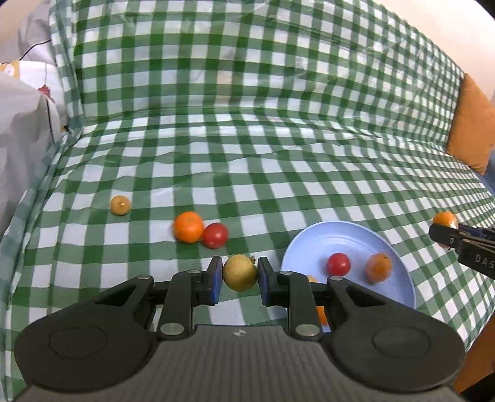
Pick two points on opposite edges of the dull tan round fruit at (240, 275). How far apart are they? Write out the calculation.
Physical size ≈ 2.4 cm
Edge pixels: (240, 254), (240, 291)
Apparent size = 291 - 254 = 37 px
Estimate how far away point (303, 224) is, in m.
0.321
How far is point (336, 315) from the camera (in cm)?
7.6
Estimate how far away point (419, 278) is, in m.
0.274
